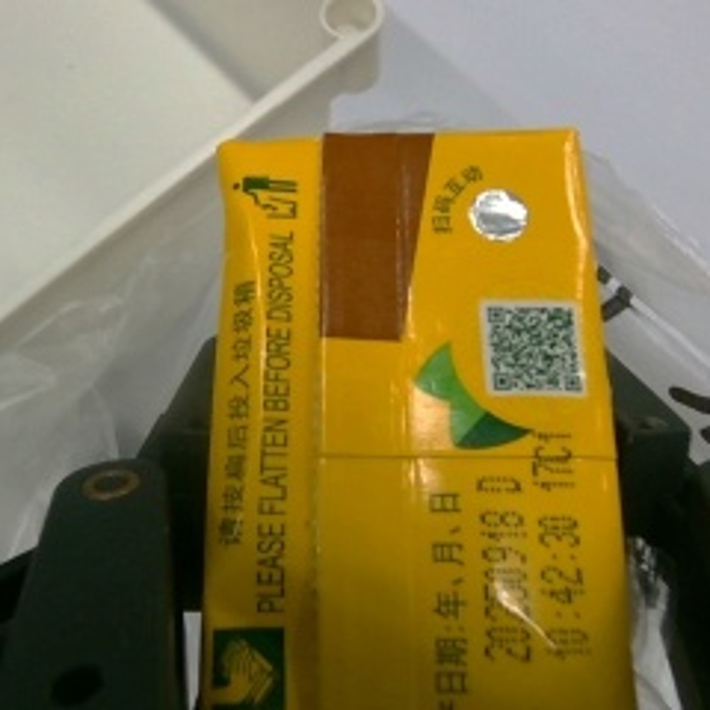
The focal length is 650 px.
The segment joining the yellow carton near (415,584) and the QR code near (533,353) has a length of 1 inch.
The image puts the yellow carton near (415,584) at a depth of 3 inches.
The z-distance from the camera to the QR code near (533,353) is 3 inches.
